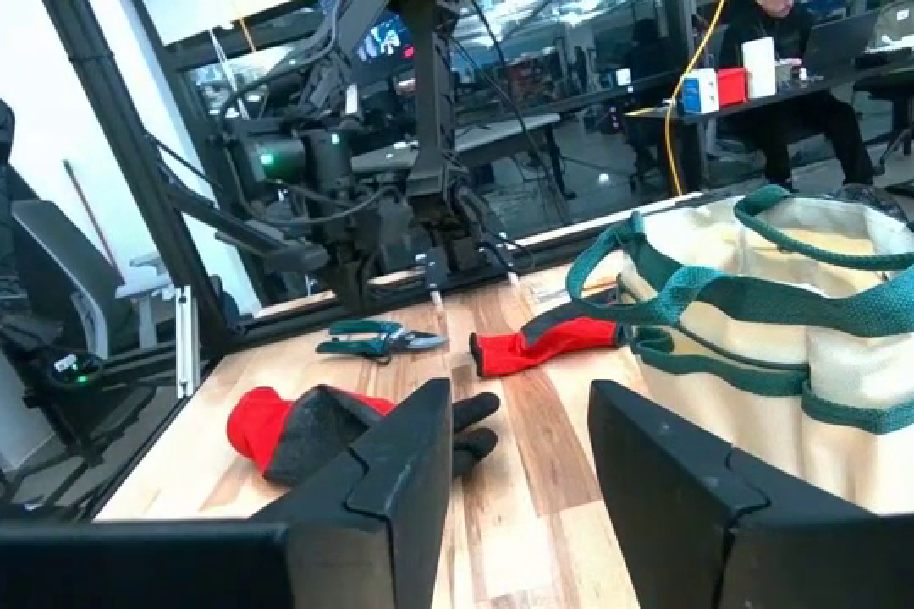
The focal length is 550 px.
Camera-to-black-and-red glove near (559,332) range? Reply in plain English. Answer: The camera is 511 mm from the black-and-red glove near (559,332).
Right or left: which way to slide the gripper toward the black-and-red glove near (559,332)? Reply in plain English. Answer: My answer: right.
